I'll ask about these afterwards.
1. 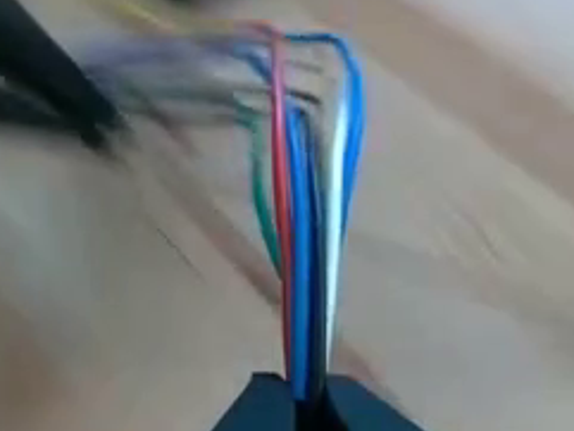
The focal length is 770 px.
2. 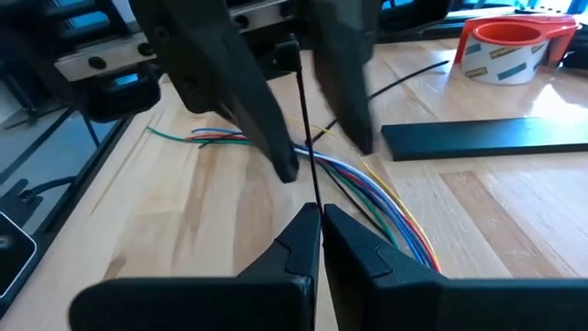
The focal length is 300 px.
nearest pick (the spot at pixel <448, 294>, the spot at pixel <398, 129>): The spot at pixel <448, 294>
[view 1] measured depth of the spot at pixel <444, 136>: 25.4 centimetres
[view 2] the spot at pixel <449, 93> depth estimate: 38.0 centimetres
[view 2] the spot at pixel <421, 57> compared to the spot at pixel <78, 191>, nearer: The spot at pixel <78, 191>
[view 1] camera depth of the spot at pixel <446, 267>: 22.6 centimetres
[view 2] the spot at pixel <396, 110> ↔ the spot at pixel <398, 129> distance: 5.1 centimetres
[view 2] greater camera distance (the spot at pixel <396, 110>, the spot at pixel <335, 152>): The spot at pixel <396, 110>
